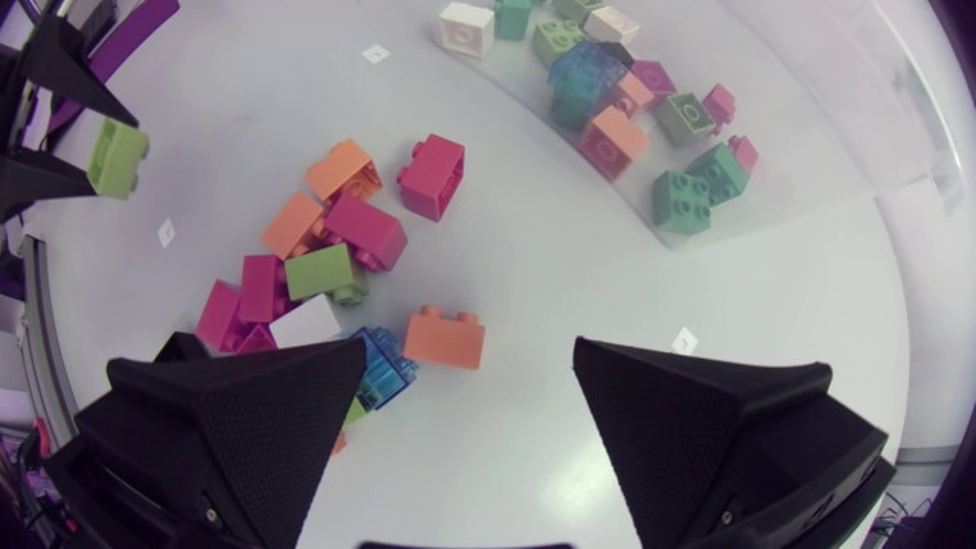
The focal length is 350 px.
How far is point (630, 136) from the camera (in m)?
0.14
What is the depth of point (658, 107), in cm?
11.6
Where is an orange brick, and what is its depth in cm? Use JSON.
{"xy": [444, 336], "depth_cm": 13.9}
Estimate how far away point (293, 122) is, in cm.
19.6
